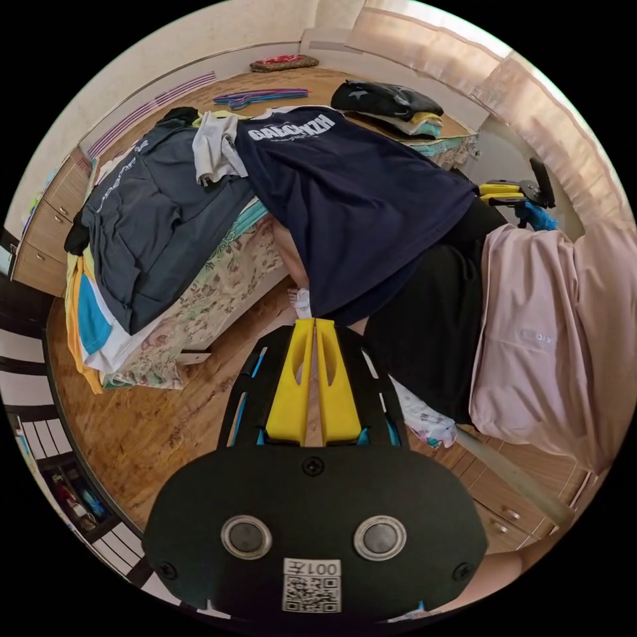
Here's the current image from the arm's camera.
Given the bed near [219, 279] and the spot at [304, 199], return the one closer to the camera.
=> The spot at [304, 199]
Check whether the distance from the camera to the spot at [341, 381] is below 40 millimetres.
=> No
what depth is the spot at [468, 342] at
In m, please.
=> 0.201 metres
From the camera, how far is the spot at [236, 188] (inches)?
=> 11.6 inches
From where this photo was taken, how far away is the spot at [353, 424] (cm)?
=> 6.4 centimetres
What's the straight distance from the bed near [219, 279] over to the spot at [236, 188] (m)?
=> 0.208 metres
